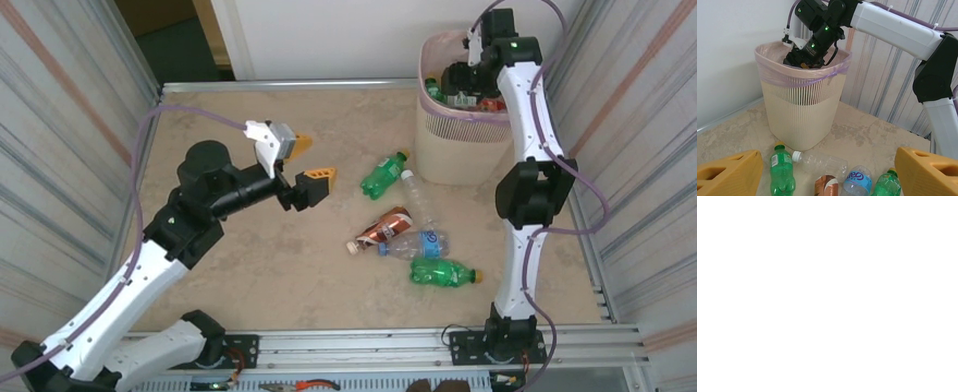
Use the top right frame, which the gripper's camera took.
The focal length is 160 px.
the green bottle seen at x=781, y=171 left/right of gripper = left
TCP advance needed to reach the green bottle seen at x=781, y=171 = 21 cm
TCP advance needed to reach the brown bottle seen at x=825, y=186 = 18 cm
